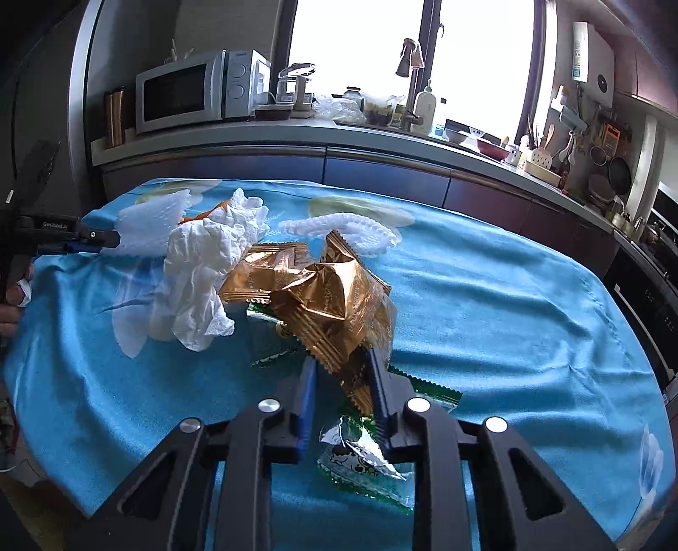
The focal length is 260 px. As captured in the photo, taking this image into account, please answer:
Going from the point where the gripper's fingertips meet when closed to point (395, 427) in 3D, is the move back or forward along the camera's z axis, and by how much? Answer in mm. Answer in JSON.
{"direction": "back", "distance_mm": 60}

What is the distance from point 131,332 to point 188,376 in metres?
0.06

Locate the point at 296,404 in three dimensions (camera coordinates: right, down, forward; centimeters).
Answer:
(-1.4, 3.5, 7.7)

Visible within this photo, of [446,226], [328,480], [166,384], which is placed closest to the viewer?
[328,480]

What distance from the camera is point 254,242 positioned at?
0.21 meters

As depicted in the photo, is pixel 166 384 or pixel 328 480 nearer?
pixel 328 480

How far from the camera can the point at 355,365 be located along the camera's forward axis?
0.11 metres

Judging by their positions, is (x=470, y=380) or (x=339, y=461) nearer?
(x=339, y=461)

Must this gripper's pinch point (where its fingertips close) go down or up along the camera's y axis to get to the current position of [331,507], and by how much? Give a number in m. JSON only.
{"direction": "down", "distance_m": 0.057}

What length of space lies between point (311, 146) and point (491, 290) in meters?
0.50

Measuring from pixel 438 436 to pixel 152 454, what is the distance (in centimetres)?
8.1

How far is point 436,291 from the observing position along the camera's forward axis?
212 mm

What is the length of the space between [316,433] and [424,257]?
0.20 meters

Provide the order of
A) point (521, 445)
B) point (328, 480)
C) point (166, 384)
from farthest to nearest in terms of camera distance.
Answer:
point (166, 384) → point (328, 480) → point (521, 445)

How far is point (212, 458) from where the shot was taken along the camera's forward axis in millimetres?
61

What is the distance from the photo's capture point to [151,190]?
12.91 inches

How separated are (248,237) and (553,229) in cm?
98.4

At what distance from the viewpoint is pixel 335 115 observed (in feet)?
2.60

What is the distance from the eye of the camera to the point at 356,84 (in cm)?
85.8

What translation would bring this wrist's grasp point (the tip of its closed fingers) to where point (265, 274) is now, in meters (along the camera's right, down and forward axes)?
(-0.048, -0.049, 0.030)

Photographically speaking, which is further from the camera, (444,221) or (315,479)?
(444,221)

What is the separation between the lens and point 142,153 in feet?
1.50

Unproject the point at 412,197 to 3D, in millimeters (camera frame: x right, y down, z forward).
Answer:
(181, -242, 610)

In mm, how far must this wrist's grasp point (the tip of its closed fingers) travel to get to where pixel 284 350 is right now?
36

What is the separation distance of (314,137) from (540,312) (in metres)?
0.55

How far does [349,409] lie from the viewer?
11.4 centimetres

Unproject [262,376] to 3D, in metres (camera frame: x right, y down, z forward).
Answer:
(-0.044, 0.046, 0.137)
